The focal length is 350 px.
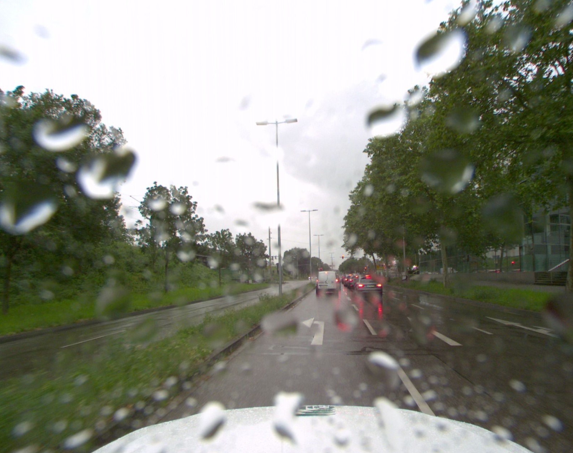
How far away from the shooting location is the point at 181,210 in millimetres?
28971

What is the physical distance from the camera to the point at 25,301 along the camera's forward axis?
1952cm

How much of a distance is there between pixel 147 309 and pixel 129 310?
130 centimetres

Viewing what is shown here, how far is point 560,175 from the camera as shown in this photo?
12491mm

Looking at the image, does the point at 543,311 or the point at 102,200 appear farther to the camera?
the point at 102,200

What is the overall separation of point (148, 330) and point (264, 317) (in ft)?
12.0

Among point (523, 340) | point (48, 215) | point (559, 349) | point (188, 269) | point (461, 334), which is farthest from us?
point (188, 269)

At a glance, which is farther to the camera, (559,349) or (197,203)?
(197,203)

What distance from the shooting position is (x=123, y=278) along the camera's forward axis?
31.9m

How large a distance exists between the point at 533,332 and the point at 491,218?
17.5m

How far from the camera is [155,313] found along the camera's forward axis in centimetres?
2025

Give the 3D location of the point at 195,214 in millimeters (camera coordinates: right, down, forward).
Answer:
(-7792, -859, 30704)

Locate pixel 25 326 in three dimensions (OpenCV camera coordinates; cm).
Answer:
(-903, 346, 1211)

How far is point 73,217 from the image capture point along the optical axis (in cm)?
1648

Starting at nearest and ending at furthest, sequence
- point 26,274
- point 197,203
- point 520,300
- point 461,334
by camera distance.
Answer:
point 461,334 → point 520,300 → point 26,274 → point 197,203

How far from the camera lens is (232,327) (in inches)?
306

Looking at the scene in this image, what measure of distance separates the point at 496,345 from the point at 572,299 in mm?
8779

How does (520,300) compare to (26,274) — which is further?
(26,274)

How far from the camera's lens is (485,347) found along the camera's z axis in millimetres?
6612

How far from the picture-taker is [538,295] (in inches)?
581

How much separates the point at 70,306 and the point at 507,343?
1948 centimetres

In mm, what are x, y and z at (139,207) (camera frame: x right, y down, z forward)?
(-17031, -1980, 41869)

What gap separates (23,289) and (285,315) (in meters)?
18.1
